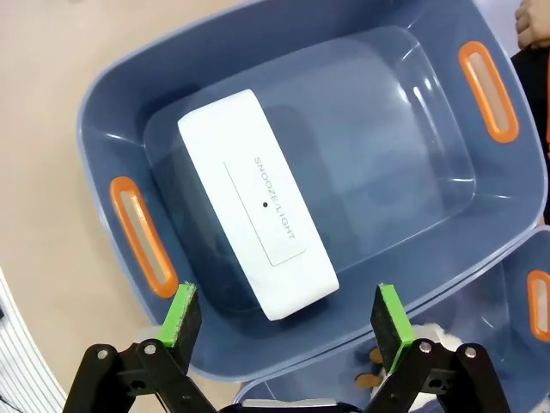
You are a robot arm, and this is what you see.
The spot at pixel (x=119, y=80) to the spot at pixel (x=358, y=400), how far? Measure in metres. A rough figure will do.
Estimated: 0.33 metres.

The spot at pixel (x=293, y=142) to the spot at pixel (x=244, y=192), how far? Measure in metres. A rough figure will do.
Estimated: 0.09 metres.

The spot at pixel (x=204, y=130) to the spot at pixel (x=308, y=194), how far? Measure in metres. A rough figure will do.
Estimated: 0.11 metres.

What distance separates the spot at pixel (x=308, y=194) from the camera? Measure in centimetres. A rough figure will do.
The camera is 24 centimetres from the spot at pixel (x=308, y=194).

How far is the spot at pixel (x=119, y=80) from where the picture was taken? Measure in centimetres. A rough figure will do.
It's 16 centimetres away.

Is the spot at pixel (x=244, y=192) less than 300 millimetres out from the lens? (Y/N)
Y

